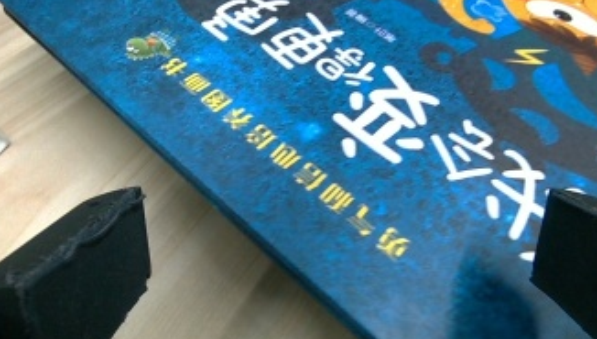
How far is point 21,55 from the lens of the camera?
0.18m

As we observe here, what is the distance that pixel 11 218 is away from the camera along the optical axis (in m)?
0.14

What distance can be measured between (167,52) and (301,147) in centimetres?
6.5

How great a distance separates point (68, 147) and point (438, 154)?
13.6cm

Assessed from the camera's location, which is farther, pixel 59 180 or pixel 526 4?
pixel 526 4

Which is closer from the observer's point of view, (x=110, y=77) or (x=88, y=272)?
(x=88, y=272)

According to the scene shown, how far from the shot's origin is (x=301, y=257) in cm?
9.4

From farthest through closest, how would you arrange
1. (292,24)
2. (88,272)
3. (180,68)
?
(292,24) > (180,68) > (88,272)

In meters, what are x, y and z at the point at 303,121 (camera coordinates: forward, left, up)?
(0.126, -0.001, 0.015)

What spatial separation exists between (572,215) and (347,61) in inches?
3.79

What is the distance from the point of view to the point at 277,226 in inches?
3.88

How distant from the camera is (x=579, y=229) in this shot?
78 millimetres

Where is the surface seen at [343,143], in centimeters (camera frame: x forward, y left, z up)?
(12.1, -1.4, 0.8)

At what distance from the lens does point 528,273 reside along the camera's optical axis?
98 millimetres

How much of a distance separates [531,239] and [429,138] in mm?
42

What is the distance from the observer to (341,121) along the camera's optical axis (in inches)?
5.04

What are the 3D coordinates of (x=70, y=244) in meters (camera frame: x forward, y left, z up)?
(0.061, 0.035, -0.011)

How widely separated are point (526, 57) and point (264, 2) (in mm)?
113

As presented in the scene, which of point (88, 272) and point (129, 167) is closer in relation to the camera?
point (88, 272)

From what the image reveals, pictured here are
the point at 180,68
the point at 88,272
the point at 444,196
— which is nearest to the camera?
the point at 88,272

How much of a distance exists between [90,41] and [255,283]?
4.04 inches

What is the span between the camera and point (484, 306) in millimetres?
92

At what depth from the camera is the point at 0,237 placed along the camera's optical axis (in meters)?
0.13
